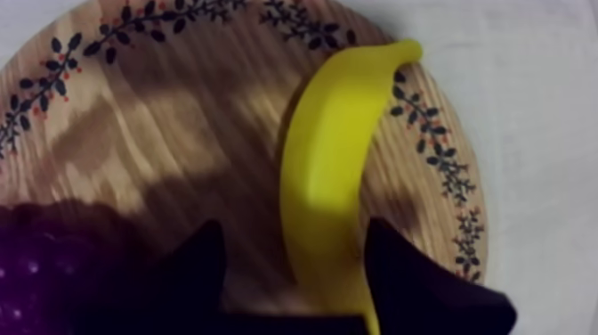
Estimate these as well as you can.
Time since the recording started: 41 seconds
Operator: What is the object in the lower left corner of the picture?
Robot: A bumpy purple object, like grapes
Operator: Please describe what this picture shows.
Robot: A gripper is over a round wooden board with a leafy painted border, holding a yellow banana and a bumpy purple object, on a white surface.
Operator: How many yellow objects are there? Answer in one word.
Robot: One
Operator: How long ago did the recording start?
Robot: 41 seconds
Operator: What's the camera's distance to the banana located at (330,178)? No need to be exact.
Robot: ~125 mm
